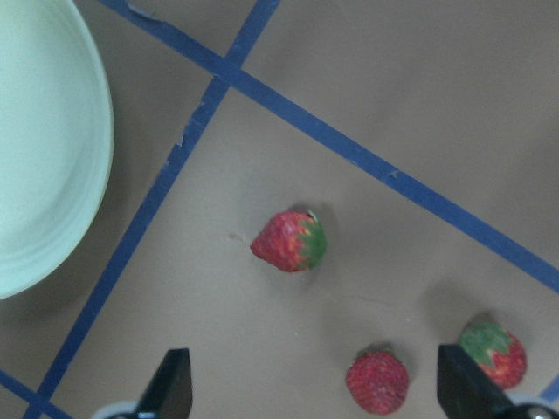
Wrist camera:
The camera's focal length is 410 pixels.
How should the TCP move, along its own three axes, to reach the strawberry at <290, 243>? Round it. Reply in plain English. That's 0.01 m left, 0.04 m up and 0.03 m forward.
Quick one: gripper-relative move to the plate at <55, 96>, all three components? Round it. Reply in plain English. Approximately 0.13 m left, 0.11 m up and 0.06 m forward.
